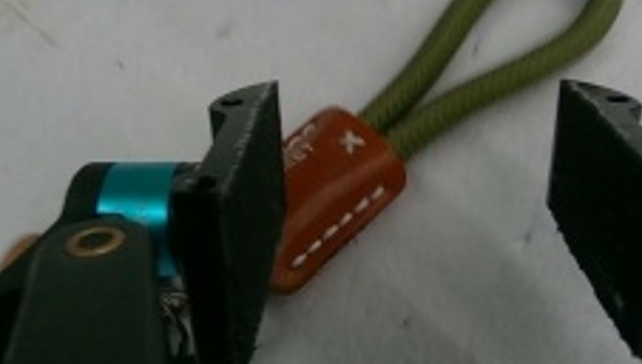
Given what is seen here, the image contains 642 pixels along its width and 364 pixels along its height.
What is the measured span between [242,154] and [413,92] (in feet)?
0.17

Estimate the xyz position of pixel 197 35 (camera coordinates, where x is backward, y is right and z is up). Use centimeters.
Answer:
(-14.1, -2.7, 3.3)

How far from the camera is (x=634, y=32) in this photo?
0.407ft

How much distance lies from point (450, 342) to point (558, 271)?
2.4 cm

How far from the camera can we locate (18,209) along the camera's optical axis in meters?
0.13

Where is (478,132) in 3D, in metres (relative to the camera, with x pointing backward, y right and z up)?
(-0.122, 0.032, 0.010)

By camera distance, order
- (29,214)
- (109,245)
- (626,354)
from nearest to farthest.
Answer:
(109,245) < (626,354) < (29,214)

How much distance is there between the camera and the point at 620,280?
0.261ft

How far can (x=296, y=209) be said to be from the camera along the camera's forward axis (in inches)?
4.40

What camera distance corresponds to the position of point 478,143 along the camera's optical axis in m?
0.12

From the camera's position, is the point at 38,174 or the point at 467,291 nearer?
the point at 467,291

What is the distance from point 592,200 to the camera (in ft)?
0.28

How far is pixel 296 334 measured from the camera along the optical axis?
11.4 centimetres

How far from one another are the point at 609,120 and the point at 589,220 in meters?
0.01

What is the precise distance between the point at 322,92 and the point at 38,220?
64 mm

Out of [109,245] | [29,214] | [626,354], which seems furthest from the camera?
[29,214]

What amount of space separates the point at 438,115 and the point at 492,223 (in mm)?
23

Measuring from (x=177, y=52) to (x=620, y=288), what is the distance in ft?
0.34

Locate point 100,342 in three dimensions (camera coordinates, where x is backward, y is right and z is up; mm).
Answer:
(-59, -20, -15)

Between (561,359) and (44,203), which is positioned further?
(44,203)

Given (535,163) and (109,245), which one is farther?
(535,163)

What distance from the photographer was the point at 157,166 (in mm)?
86

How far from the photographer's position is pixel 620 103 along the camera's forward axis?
8.8 centimetres
